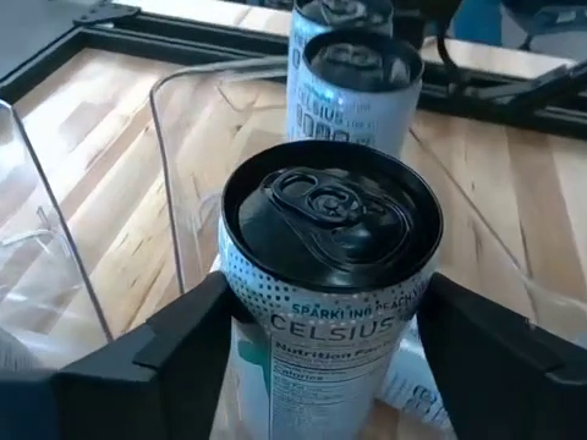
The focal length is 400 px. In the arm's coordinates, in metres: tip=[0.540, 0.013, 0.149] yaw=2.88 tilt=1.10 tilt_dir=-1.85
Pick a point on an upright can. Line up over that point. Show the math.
Upright can: pixel (328, 281)
Spot straight below the gripper: (331, 292)
Error right in the image ≈ -0.004 m
Error up in the image ≈ -0.015 m (measured parallel to the ground, though from here the point appears above the landing spot)
Image right, in the arm's axes = (cos(yaw), sin(yaw)) = (cos(2.88), sin(2.88)) = (-0.966, 0.259)
Image up, in the arm's axes = (-sin(yaw), cos(yaw)) = (-0.259, -0.966)
Move = error right · image right + error up · image up = -0.004 · (-0.966, 0.259) + (-0.015) · (-0.259, -0.966) = (0.008, 0.013) m
Target = tip + move = (0.540, 0.013) + (0.008, 0.013) = (0.548, 0.026) m
Distance to move = √(0.008² + 0.013²) = 0.015 m
Already lined up (within 0.02 m)? 0.015 < 0.02, so yes
